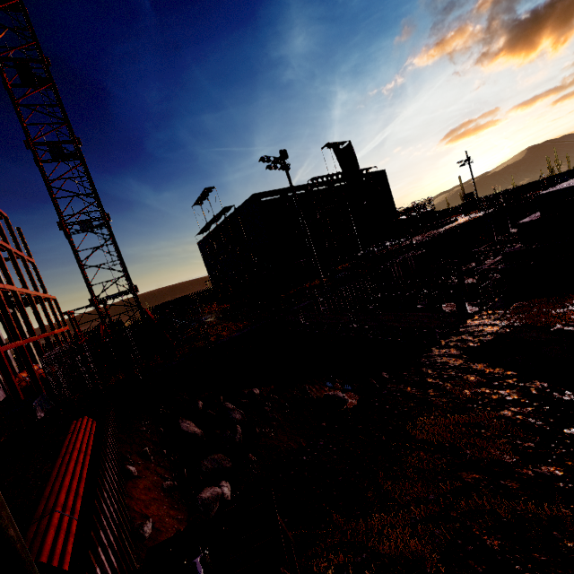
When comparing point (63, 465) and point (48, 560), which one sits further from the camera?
point (63, 465)

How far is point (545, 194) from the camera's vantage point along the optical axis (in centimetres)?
938

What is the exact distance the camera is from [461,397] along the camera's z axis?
5.65 m

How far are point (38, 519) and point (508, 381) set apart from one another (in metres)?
9.10

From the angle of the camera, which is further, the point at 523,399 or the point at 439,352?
the point at 439,352

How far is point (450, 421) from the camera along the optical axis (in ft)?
16.9

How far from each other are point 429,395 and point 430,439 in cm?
127

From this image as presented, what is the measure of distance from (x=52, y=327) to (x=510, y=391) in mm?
36435

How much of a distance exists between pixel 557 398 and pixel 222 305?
33988mm

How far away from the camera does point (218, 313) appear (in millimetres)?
32188

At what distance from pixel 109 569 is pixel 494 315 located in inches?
452

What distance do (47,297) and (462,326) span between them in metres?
39.5

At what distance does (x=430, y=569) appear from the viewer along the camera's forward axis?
3.10 metres

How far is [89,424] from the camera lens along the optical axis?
934cm

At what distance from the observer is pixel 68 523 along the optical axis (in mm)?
5105

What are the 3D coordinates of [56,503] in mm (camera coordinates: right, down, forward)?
(-4258, 4009, 5312)

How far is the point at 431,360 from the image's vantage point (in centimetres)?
741

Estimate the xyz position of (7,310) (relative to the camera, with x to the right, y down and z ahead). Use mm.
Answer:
(-17841, 1518, 18328)

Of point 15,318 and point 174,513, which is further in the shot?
point 15,318

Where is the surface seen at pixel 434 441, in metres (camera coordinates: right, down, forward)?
(2.48, 2.60, 4.82)

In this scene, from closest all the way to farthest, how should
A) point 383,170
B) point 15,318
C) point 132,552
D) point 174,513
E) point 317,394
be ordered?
point 132,552, point 174,513, point 317,394, point 15,318, point 383,170

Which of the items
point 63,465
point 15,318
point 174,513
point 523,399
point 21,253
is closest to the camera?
point 523,399

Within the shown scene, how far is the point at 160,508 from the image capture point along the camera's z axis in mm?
9570
